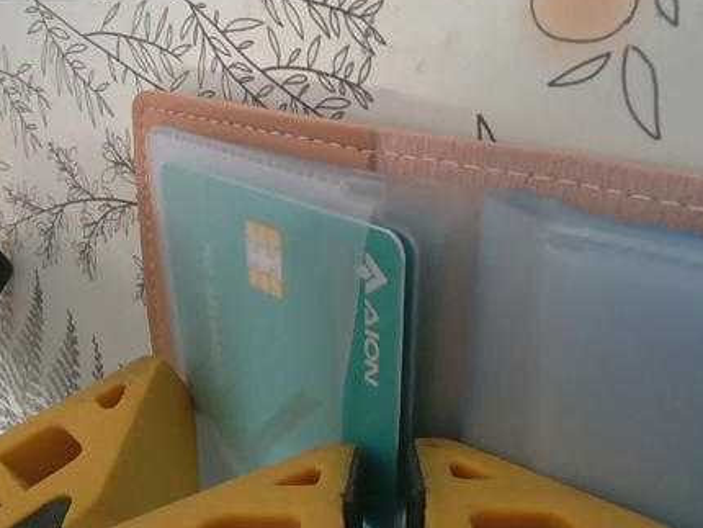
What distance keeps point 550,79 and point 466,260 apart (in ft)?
0.08

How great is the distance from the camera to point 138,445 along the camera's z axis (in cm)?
10.6

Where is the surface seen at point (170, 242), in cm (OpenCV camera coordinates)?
(-3.4, -0.4, 12.2)

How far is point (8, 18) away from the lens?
6.38 inches

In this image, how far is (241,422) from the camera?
120 mm

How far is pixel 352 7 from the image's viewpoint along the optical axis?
0.304ft

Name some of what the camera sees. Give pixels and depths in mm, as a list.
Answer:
- teal credit card [282,322]: 104 mm

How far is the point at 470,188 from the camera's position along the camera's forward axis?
3.32 inches

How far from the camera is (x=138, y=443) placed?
0.11 m

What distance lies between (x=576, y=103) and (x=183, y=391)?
90mm

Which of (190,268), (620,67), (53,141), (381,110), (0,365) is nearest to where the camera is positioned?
(620,67)

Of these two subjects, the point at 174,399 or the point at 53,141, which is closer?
the point at 174,399

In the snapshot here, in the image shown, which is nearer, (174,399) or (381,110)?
(381,110)

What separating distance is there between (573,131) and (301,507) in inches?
2.11

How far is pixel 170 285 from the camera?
126mm

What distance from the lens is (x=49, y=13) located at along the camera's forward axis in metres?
0.15

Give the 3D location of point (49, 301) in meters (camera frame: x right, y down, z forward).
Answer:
(-0.082, 0.010, 0.180)

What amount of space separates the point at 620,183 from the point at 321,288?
4.4 centimetres
